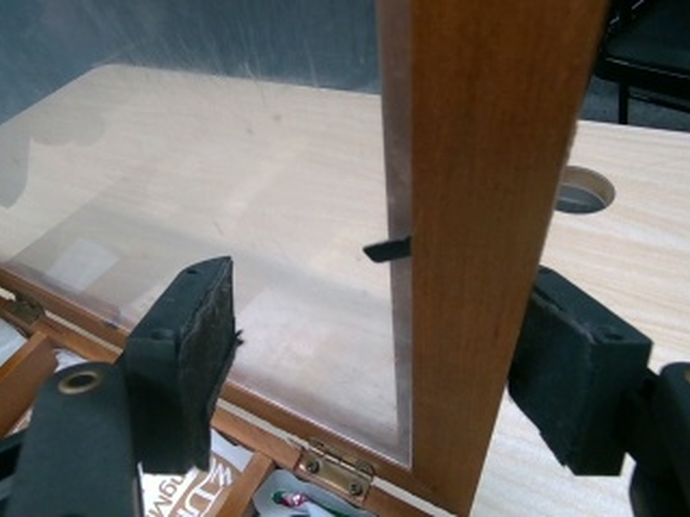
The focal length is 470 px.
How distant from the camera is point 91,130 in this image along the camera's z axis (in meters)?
0.095

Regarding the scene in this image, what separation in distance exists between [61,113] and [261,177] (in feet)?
0.170

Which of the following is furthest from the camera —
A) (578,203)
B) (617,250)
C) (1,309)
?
(578,203)

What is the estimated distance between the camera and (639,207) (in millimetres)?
294

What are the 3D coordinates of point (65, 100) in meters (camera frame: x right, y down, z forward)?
(-0.057, -0.032, 0.092)

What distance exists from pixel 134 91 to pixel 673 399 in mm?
94

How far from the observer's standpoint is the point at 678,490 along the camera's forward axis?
0.063 m

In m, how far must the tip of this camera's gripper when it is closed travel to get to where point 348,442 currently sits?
0.066

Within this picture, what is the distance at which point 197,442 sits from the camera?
0.238 ft

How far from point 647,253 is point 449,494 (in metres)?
0.205

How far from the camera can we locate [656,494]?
6.5 centimetres

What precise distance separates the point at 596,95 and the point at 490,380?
173.7cm

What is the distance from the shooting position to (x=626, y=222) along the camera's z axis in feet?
0.942

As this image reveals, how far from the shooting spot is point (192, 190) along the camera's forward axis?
91 mm

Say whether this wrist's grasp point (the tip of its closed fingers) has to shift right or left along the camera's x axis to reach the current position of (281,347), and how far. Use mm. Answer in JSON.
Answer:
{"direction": "left", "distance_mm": 20}

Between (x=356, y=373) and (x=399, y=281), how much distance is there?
0.118 feet

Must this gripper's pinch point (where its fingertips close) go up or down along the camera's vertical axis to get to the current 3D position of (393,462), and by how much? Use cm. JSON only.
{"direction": "down", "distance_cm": 5.7}

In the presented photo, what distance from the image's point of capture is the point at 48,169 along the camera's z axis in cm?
12.8

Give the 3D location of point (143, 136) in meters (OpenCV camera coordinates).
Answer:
(-0.039, -0.023, 0.088)

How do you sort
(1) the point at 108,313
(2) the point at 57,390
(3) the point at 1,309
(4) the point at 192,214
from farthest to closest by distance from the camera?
(3) the point at 1,309, (1) the point at 108,313, (4) the point at 192,214, (2) the point at 57,390

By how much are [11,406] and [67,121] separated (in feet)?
0.534

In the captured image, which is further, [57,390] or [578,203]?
[578,203]

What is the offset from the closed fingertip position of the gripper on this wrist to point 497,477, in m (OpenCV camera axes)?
(0.060, 0.084, 0.084)

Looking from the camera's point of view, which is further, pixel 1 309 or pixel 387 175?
pixel 1 309

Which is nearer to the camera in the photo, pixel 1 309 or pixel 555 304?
pixel 555 304

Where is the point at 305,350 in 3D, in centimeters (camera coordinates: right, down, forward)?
(-1.0, 2.3, 11.5)

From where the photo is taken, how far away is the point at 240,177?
8.2cm
